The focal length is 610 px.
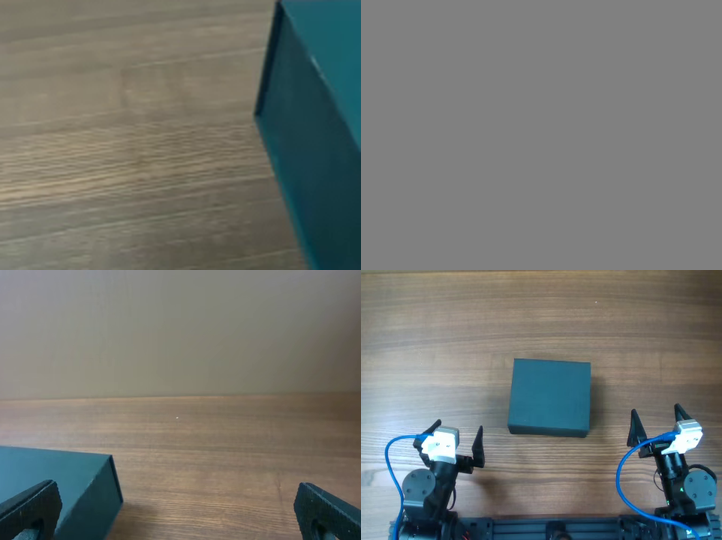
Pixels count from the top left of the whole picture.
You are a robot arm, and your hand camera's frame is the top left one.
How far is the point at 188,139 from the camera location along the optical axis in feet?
1.130

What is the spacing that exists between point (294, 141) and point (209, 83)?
0.096 meters

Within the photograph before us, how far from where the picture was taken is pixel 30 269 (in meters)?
0.276

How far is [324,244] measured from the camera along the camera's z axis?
27.3 centimetres

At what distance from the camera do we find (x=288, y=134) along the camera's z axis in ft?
1.016

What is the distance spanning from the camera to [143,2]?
1.460ft

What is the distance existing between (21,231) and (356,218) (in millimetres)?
152

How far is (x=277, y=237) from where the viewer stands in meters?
0.301

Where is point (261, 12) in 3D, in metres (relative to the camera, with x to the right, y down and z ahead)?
(0.058, -0.090, 0.443)

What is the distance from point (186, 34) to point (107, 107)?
3.65 inches

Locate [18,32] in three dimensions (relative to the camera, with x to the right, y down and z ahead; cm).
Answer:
(-11.2, -7.0, 40.8)

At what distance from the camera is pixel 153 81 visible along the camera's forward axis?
378mm

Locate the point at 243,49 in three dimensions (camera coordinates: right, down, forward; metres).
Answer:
(0.041, -0.057, 0.409)

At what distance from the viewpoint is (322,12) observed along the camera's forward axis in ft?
0.968

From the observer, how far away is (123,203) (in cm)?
30.7
